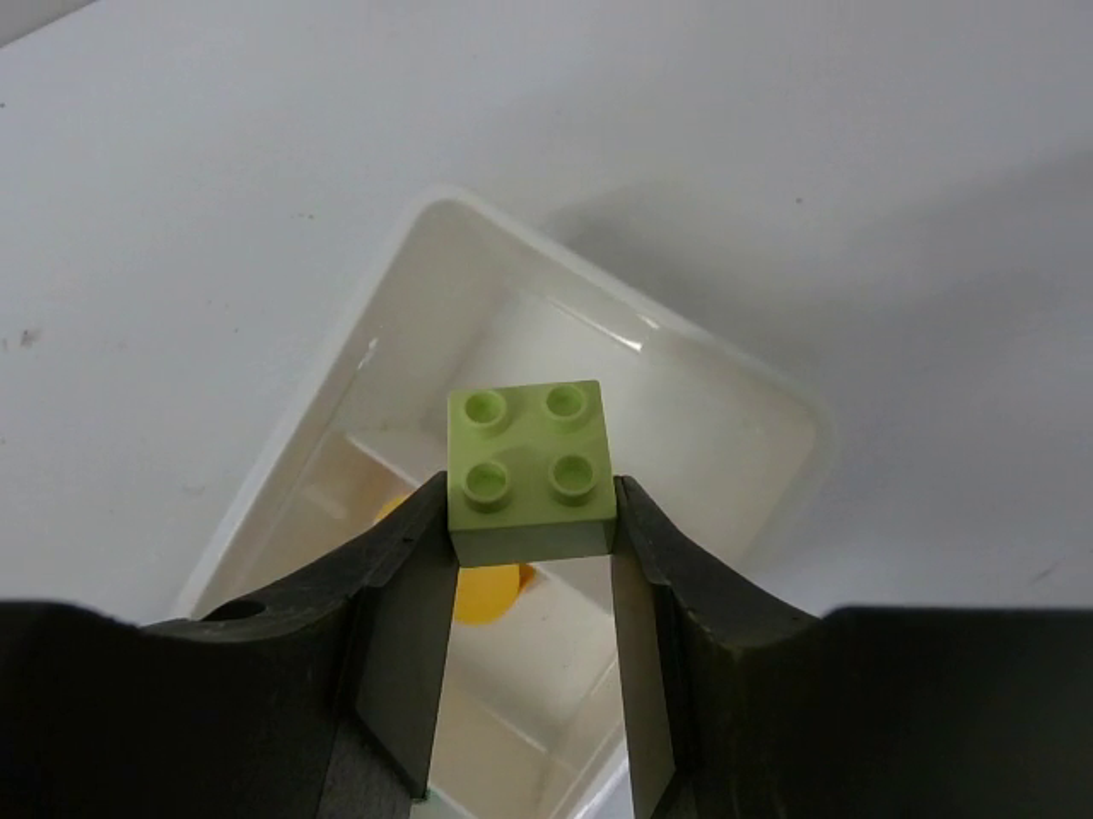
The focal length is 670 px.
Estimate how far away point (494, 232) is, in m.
0.203
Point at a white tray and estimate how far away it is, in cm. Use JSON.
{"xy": [480, 302], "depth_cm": 27.1}
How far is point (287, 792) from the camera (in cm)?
6.3
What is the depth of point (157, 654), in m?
0.043
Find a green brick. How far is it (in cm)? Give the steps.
Pixel: (530, 459)
Edges: (523, 385), (536, 561)
Span in the image = √((536 - 523)² + (561 - 385)²) = 176 px
True span ≈ 3.6 cm
Depth = focal length · true span / span in the image = 670 · 3.6 / 176 = 13.7 cm
